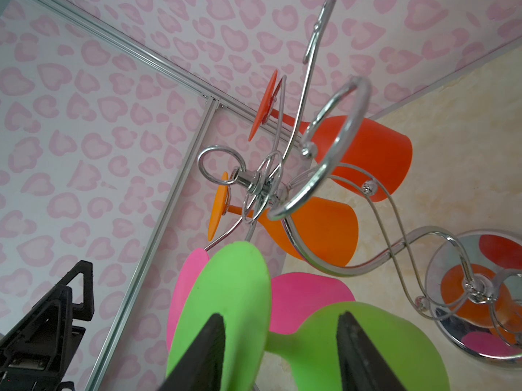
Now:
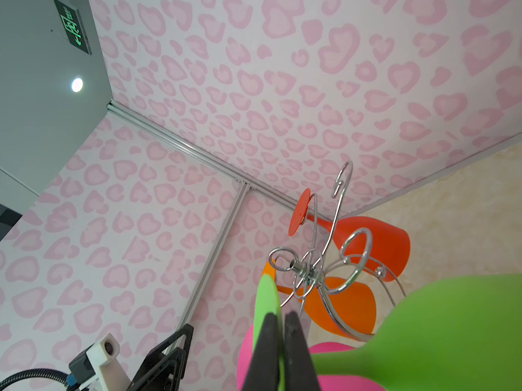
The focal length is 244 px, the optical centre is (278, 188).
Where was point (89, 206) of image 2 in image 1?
[13, 123]
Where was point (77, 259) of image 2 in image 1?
[9, 186]
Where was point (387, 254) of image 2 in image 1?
[378, 166]
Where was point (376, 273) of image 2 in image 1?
[363, 190]
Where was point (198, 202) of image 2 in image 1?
[157, 121]
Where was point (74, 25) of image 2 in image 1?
out of view
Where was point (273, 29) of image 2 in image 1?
out of view
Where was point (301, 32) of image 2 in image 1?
out of view
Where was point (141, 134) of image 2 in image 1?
[70, 29]
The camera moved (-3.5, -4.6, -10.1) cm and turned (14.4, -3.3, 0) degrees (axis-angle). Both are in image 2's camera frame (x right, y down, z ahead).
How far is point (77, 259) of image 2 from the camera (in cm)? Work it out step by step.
Same point in image 1: (9, 186)
Lens distortion: small
Corrected for the turn = (9, 186) rotated by (-14.4, 3.3, 0) degrees = (31, 247)
Disparity in x = 31 - 77 = -46 px
Pixels from centre = 31 - 278 = -247 px
Depth = (focal length · move right - pixels from centre · move ahead) / disparity = (244 · (-3.5) - (-247) · (-10.1)) / (-46) = (-854 - 2494.7) / (-46) = -3348.7 / (-46) = 72.8 cm
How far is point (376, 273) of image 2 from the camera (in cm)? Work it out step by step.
Same point in image 1: (363, 190)
Lens distortion: small, but non-square pixels can throw off triangulation
Depth ≈ 31.1 cm
